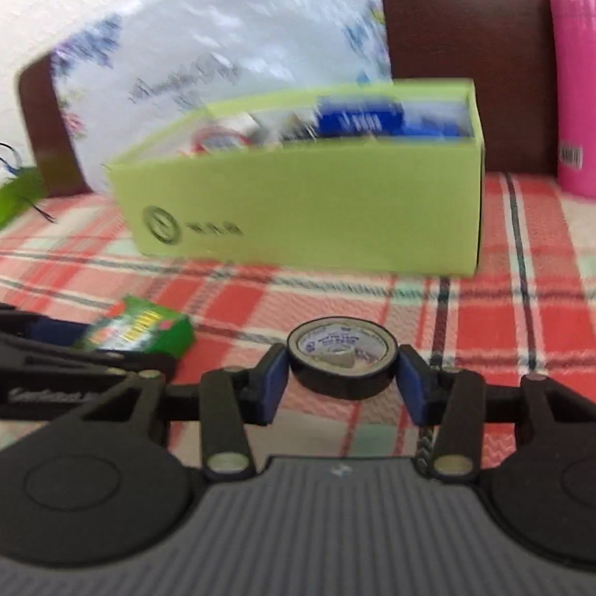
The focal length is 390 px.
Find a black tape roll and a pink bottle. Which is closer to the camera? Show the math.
Black tape roll: at (340, 357), depth: about 13.1 cm
Pink bottle: at (584, 4), depth: about 21.0 cm
Comparison: 13.1 < 21.0
Closer to the camera: black tape roll
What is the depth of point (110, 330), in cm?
19.5
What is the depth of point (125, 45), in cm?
37.7
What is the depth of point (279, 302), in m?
0.24
